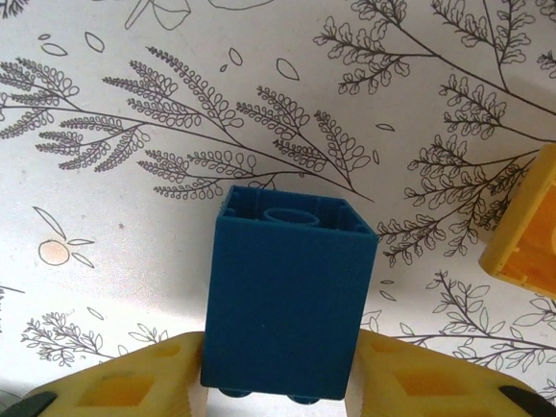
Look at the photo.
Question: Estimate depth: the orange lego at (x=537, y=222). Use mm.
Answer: around 85 millimetres

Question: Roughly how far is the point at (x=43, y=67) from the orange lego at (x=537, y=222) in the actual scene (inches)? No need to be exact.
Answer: around 5 inches

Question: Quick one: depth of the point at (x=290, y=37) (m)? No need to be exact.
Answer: around 0.09 metres

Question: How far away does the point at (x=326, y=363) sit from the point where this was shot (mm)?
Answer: around 82 millimetres

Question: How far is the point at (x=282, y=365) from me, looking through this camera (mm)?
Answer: around 82 millimetres

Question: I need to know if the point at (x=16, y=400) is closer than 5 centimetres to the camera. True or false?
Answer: false

